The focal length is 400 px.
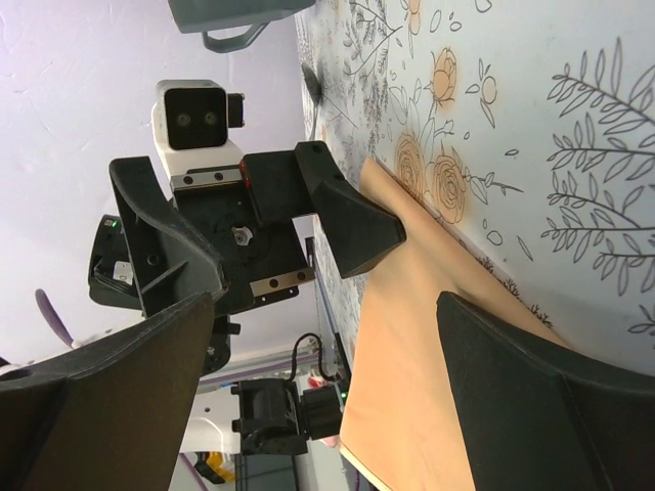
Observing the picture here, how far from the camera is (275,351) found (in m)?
0.896

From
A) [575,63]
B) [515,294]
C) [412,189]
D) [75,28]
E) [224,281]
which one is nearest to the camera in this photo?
[575,63]

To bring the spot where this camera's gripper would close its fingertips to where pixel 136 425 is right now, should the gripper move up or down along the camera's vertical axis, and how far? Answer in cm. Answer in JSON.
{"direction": "down", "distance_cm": 2.0}

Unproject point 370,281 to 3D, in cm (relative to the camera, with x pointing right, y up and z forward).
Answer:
(2.8, -2.1, 26.1)

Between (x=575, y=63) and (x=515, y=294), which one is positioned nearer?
(x=575, y=63)

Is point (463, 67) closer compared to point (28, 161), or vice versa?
point (463, 67)

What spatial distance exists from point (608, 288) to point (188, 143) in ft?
0.839

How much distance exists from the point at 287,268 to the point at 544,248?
0.188m

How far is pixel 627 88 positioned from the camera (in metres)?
0.073

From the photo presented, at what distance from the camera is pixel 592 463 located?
0.207ft

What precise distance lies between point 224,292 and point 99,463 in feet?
0.287

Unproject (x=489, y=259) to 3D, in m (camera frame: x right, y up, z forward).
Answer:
(0.053, -0.003, 0.131)

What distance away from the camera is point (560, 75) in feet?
0.289

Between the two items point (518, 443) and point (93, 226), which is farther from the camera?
point (93, 226)

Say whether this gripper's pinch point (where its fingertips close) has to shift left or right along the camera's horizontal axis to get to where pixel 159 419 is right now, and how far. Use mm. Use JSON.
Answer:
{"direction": "left", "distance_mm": 42}

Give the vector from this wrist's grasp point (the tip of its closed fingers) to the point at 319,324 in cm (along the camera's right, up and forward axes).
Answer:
(-1.6, -13.9, 70.5)

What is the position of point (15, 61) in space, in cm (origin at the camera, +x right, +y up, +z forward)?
(-37.1, 22.4, 47.4)

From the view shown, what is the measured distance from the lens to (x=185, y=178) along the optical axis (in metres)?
0.256

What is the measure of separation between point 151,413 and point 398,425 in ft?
0.662

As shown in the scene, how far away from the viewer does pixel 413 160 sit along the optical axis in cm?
18.1

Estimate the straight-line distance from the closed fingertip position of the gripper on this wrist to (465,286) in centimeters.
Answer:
5.1

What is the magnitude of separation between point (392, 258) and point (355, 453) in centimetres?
18.1

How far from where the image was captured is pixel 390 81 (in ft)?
0.632

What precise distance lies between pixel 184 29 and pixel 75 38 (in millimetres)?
270

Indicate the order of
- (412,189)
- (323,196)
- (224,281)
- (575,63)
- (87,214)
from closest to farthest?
1. (575,63)
2. (224,281)
3. (412,189)
4. (323,196)
5. (87,214)

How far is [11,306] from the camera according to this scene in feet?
2.234

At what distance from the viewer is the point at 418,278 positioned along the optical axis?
7.62 inches
